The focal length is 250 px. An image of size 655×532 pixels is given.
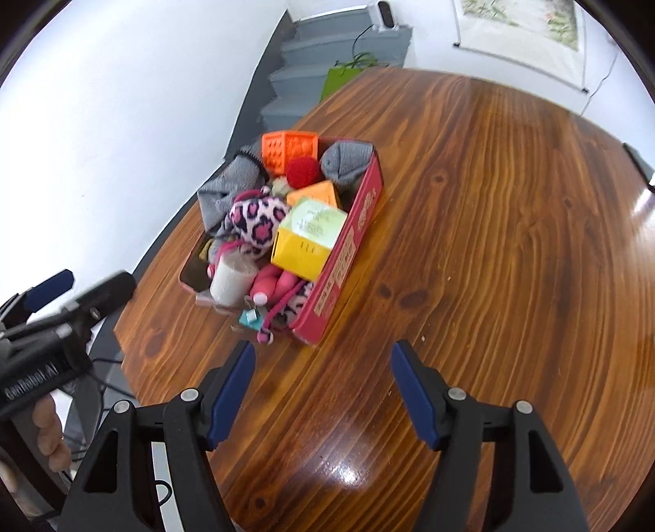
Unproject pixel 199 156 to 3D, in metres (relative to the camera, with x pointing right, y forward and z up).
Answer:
(-0.797, 1.351, 0.793)

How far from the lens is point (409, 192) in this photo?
0.291 metres

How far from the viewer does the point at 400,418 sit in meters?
0.188

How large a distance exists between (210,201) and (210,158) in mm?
1510

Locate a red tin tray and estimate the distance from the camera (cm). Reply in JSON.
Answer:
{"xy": [348, 262], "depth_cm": 25.7}

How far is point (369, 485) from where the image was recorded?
165mm

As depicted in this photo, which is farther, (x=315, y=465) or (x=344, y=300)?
(x=344, y=300)

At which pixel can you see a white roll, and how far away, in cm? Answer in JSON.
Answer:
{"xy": [231, 280], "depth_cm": 21.6}

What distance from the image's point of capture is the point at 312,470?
0.185 meters

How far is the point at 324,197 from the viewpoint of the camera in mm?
253

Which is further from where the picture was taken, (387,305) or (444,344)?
(387,305)

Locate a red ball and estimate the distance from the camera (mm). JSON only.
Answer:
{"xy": [302, 171], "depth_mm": 261}

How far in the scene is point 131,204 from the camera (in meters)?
1.123

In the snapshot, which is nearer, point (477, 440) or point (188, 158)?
point (477, 440)

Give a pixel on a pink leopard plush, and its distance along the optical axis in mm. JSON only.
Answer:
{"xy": [258, 221], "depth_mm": 203}

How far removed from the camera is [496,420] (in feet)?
0.199

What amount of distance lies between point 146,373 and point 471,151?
598mm

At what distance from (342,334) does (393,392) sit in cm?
7.5

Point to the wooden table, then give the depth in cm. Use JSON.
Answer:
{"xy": [491, 246], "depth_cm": 22.7}

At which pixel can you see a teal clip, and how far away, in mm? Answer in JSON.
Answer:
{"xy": [250, 317], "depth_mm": 205}

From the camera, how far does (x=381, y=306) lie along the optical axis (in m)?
0.240

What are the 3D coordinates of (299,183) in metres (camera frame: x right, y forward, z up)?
(-0.025, 0.268, 0.107)

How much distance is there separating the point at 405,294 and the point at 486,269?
0.093 metres
